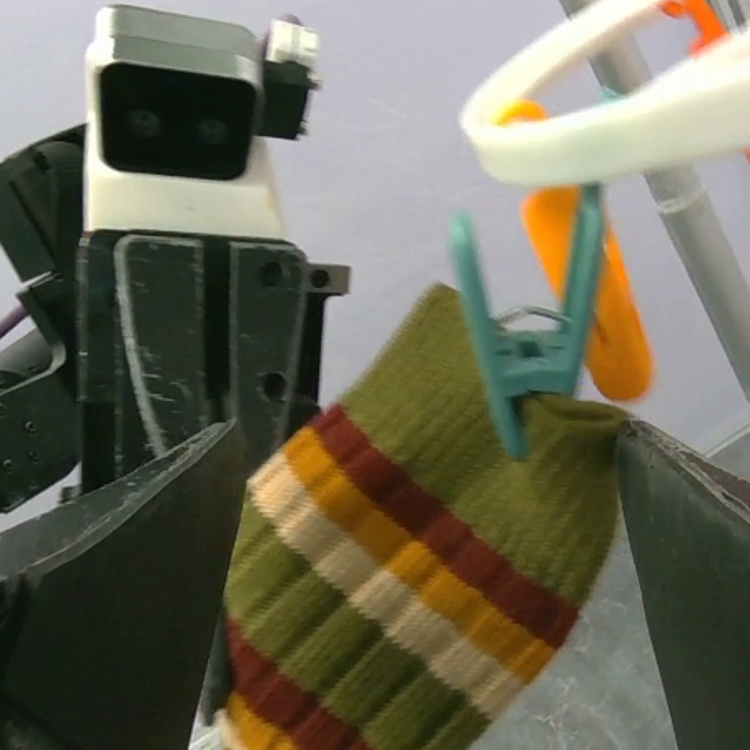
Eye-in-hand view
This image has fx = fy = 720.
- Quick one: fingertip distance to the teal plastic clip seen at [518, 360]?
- The teal plastic clip seen at [518, 360] is 2.4 cm away.
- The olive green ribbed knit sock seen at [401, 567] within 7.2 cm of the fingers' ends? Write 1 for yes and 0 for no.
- 1
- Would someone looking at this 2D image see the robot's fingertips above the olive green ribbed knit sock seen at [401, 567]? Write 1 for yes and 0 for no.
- 1.
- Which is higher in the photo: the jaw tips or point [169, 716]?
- In the photo, the jaw tips appear higher than point [169, 716].
